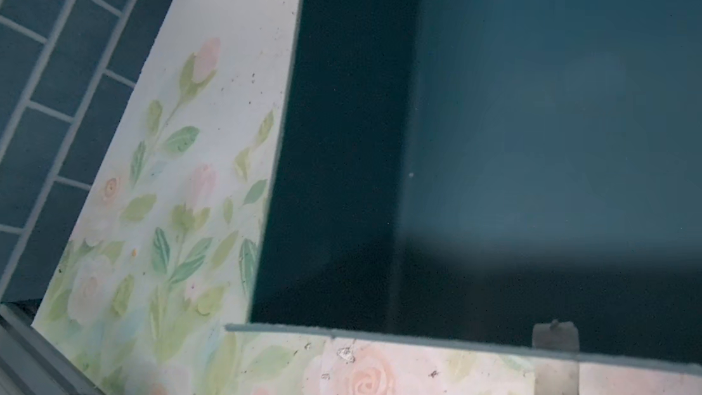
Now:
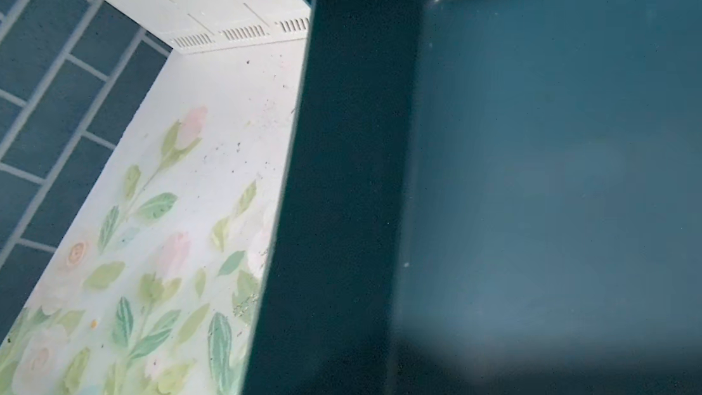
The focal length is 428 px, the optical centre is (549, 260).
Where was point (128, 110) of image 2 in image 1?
[143, 46]
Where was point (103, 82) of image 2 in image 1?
[117, 18]
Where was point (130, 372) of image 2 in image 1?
[171, 296]
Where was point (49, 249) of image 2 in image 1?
[85, 186]
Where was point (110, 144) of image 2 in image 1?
[130, 82]
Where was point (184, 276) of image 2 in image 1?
[212, 206]
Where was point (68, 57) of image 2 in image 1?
out of view
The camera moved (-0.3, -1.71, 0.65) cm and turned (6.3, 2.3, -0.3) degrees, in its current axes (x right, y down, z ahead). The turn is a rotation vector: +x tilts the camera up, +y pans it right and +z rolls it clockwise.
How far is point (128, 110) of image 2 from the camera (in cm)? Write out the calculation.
In image 1: (143, 46)
Lens distortion: small, but non-square pixels can throw off triangulation
Estimated depth ≈ 51.3 cm
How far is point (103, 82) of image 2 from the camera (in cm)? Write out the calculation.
In image 1: (117, 18)
Lens distortion: small, but non-square pixels can throw off triangulation
Estimated depth ≈ 49.2 cm
